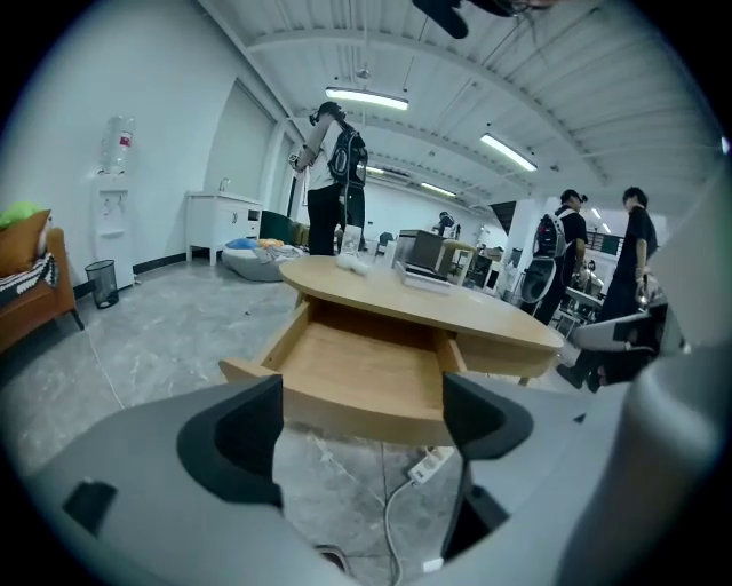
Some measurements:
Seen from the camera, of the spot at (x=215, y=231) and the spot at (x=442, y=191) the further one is the spot at (x=442, y=191).
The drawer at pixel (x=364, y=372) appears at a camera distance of 1 foot.
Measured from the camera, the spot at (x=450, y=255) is 6 feet away.
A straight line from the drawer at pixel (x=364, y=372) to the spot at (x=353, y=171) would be 4 feet long.
